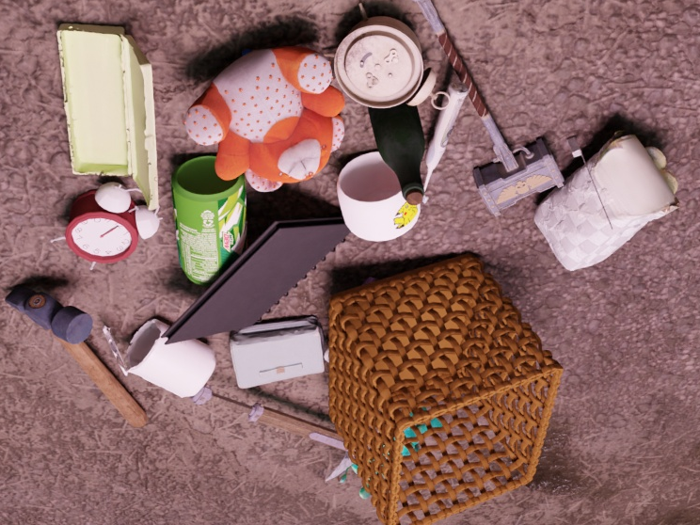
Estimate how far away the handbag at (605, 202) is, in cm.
107.0
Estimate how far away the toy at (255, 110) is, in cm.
93.2
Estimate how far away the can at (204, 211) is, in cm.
101.7
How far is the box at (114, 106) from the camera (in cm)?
92.1
